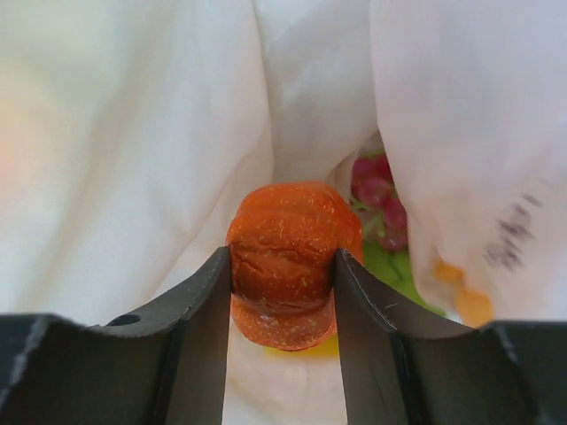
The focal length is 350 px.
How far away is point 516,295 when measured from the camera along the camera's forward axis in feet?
0.40

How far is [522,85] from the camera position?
105 millimetres

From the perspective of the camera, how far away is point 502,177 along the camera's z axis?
0.12 m

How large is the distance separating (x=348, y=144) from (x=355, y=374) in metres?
0.14

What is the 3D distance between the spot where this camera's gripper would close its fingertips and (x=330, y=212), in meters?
0.03

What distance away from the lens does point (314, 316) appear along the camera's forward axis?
139 mm

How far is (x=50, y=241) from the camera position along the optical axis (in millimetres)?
228

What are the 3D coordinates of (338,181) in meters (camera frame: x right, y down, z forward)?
(0.034, -0.016, 0.227)

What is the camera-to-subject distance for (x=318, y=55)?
0.654ft

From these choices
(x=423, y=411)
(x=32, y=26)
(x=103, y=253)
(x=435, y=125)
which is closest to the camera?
(x=423, y=411)

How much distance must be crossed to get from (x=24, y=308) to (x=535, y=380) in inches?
11.90

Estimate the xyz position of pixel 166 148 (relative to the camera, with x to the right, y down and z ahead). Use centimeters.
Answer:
(-7.4, -3.6, 21.4)

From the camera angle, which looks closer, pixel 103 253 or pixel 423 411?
pixel 423 411

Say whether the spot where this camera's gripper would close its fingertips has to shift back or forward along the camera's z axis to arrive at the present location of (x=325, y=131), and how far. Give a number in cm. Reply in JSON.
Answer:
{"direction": "forward", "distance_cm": 6.3}

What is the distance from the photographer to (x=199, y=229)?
236mm

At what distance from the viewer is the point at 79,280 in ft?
0.79

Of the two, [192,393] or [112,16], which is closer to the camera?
[192,393]

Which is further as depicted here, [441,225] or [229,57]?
[229,57]

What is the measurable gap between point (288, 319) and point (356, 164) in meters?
0.12

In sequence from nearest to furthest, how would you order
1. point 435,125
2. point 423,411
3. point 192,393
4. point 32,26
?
point 423,411 → point 192,393 → point 435,125 → point 32,26

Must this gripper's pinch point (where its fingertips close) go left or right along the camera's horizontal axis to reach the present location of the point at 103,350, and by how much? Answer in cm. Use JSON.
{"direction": "left", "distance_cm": 2.4}

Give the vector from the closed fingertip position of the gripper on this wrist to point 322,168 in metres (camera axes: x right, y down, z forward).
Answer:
(0.024, -0.041, 0.073)

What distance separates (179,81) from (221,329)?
0.487 ft

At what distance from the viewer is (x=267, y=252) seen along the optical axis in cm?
13.4

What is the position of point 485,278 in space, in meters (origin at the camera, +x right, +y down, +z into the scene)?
(0.074, 0.027, 0.129)

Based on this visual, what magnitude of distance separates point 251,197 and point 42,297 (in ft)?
0.63
